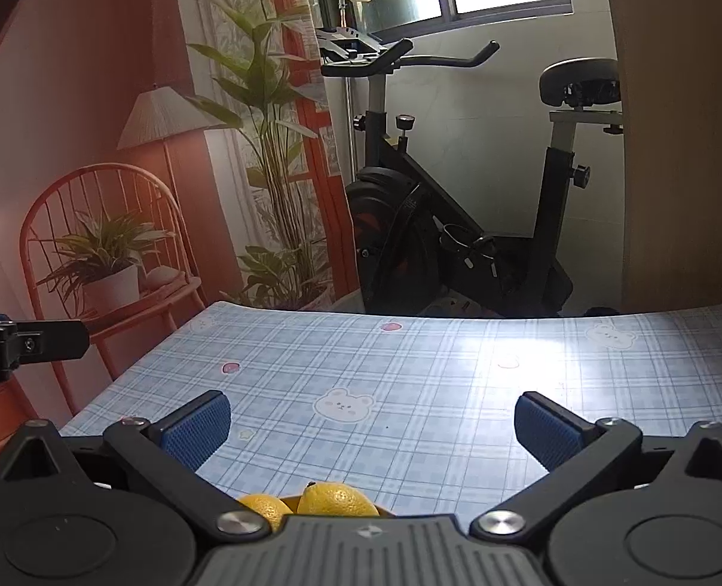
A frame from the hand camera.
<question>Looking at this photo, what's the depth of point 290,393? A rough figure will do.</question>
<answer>52 centimeters</answer>
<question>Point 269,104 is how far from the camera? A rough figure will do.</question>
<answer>112 centimeters</answer>
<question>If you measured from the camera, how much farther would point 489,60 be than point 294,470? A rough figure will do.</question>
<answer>82 centimeters</answer>
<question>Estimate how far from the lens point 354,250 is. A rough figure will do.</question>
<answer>143 centimeters</answer>
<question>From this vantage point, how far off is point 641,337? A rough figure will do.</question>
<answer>47 centimeters</answer>
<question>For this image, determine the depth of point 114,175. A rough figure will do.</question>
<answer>89 centimeters</answer>
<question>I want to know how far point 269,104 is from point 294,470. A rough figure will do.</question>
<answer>101 centimeters</answer>
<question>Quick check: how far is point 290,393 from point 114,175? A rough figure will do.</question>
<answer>72 centimeters</answer>
